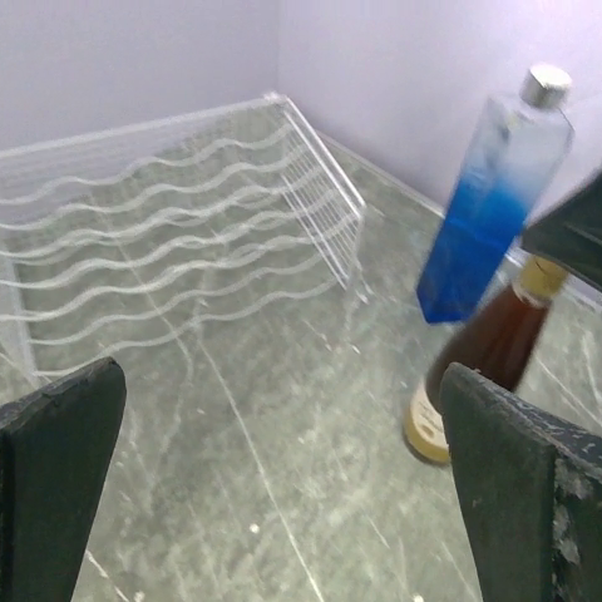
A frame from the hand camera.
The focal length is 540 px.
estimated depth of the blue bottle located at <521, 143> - 455 mm
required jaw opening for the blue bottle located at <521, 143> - 74 mm
